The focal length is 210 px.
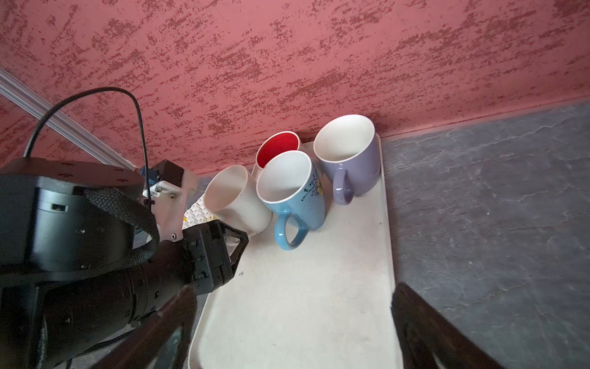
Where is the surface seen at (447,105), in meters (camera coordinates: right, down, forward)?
(0.250, -0.110, 0.331)

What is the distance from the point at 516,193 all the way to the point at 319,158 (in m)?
0.232

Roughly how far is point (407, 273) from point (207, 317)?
11.36 inches

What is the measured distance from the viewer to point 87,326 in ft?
0.445

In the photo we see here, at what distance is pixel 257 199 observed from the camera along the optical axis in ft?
1.064

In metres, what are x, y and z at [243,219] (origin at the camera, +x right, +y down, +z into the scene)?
(-0.071, 0.057, 0.312)

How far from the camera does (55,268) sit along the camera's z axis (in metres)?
0.121

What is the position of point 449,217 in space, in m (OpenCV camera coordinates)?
(0.197, 0.045, 0.257)

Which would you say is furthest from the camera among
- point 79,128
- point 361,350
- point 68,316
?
point 79,128

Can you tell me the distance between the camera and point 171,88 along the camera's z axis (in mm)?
407

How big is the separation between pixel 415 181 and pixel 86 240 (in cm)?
35.5

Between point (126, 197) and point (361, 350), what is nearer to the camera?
point (126, 197)

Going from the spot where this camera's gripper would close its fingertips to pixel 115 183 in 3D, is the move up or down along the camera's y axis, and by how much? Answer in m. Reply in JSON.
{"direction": "up", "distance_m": 0.048}

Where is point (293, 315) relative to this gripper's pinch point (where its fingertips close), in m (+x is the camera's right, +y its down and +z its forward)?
(0.004, 0.114, 0.173)

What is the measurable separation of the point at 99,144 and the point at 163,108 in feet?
1.058

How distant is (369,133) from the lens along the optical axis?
0.286 metres

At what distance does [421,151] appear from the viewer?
327 millimetres

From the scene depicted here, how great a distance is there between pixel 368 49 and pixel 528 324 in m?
0.325

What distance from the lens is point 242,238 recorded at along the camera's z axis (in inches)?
11.70

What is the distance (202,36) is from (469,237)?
44.2cm

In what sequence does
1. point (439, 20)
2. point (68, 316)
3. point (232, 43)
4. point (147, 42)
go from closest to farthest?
1. point (68, 316)
2. point (439, 20)
3. point (232, 43)
4. point (147, 42)

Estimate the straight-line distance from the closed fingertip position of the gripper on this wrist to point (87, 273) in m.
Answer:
0.131

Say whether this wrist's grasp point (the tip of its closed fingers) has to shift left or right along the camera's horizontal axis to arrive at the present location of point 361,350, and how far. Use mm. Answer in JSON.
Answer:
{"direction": "right", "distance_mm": 75}

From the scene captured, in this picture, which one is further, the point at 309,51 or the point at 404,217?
the point at 309,51

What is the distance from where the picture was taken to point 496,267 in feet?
0.697

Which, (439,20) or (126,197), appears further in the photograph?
(439,20)

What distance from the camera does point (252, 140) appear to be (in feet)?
1.561
